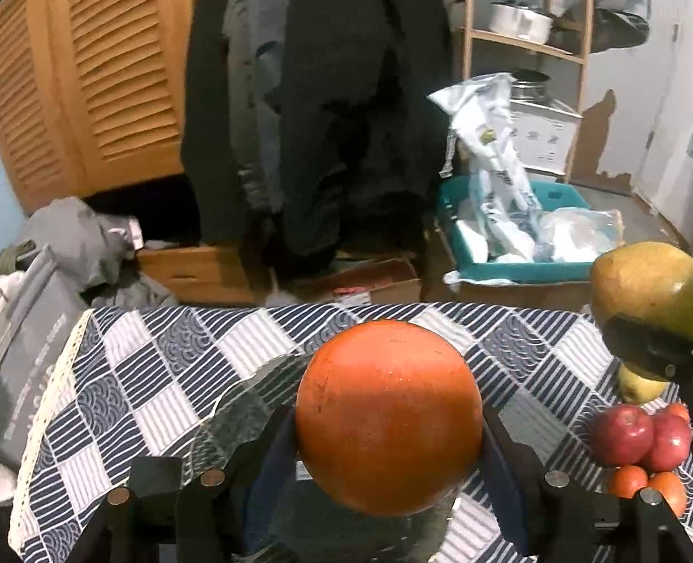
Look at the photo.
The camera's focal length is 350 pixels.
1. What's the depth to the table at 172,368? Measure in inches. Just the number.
15.3
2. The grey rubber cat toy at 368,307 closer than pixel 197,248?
no grey rubber cat toy in view
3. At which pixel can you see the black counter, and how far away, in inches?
not found
